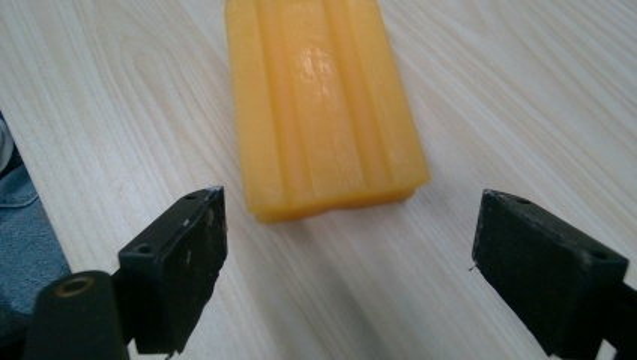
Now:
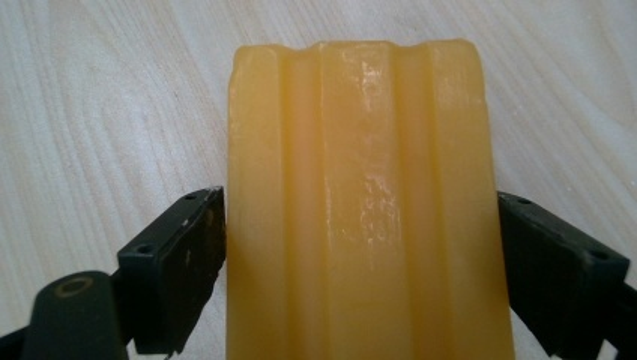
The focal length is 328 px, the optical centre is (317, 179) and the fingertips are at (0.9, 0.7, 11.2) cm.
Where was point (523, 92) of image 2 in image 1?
[414, 21]
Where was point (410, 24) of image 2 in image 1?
out of view
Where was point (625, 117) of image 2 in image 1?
[479, 27]
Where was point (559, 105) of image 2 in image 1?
[438, 26]
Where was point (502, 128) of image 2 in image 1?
[403, 44]
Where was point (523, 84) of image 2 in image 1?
[412, 16]
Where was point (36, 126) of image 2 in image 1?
[91, 79]
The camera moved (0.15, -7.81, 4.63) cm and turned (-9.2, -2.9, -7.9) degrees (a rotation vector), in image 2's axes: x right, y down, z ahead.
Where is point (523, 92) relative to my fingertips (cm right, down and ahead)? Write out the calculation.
Match in image 1: (414, 21)
Lens distortion: small
Corrected for the turn = (414, 21) rotated by (9.2, 2.9, 7.9) degrees = (470, -35)
Shift in y = -35 - 92 = -127 px
Pixels from centre = -35 - 179 = -214 px
Depth = (focal length * move down - pixels from centre * move ahead) / shift = (328 * (-7.81) - (-214) * 4.63) / (-127) = (-2561.68 - (-990.82)) / (-127) = -1570.86 / (-127) = 12.4 cm
Right of the camera = (x - centre x) * depth / focal length = (523 - 317) * 12.4 / 328 = 7.8 cm
Down from the camera = (y - centre y) * depth / focal length = (92 - 179) * 12.4 / 328 = -3.3 cm
From the fingertips = (right, down, depth) - fingertips = (7.8, -3.3, 12.4) - (0.9, 0.7, 11.2) = (6.9, -4.0, 1.2) cm
If I closed now, would that point be between the fingertips? no
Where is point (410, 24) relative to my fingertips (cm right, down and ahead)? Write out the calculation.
Match in image 1: out of view, so can't triangulate
Estimated depth ~ 12.4 cm
Right of the camera = (x - centre x) * depth / focal length = (410 - 317) * 12.4 / 328 = 3.5 cm
Down from the camera = (y - centre y) * depth / focal length = (24 - 179) * 12.4 / 328 = -5.9 cm
From the fingertips = (right, down, depth) - fingertips = (3.5, -5.9, 12.4) - (0.9, 0.7, 11.2) = (2.6, -6.6, 1.2) cm
If I closed now, would that point be between the fingertips? no
